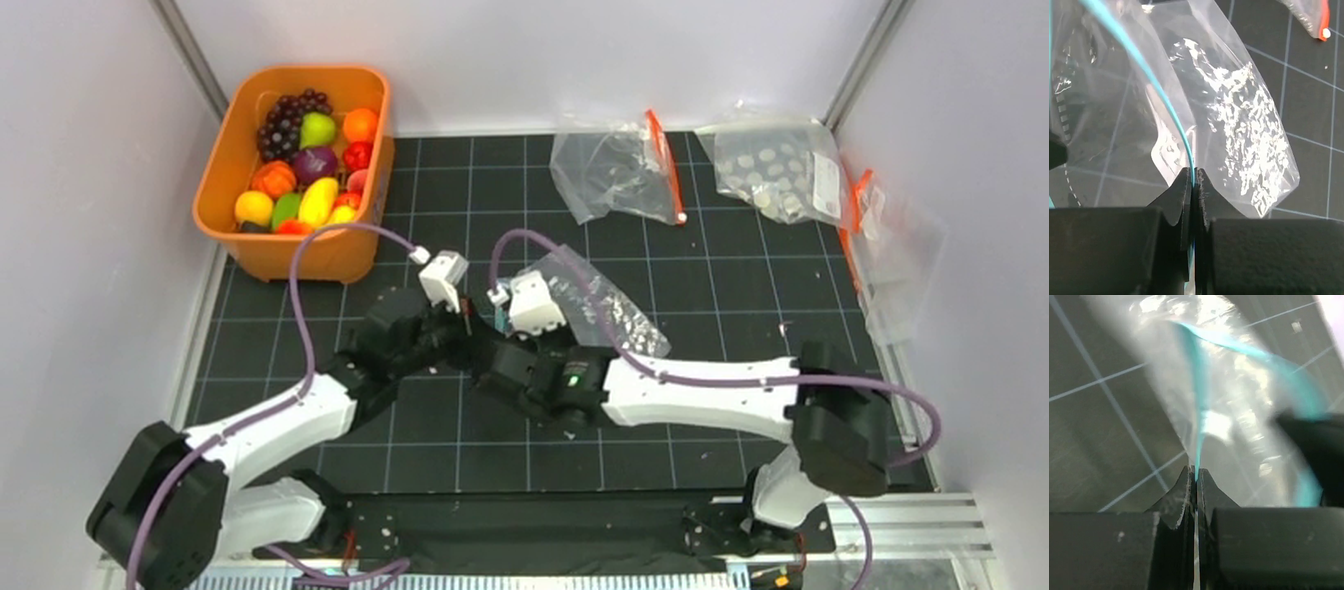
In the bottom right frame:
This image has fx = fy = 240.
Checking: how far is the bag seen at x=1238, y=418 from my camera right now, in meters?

0.348 meters

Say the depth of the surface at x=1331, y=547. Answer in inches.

1.2 inches

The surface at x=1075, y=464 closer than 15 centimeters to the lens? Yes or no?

No

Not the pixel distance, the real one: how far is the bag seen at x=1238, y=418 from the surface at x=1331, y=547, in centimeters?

32.4 centimeters

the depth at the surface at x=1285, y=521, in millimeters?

33 millimeters

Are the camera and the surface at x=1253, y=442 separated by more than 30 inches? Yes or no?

No

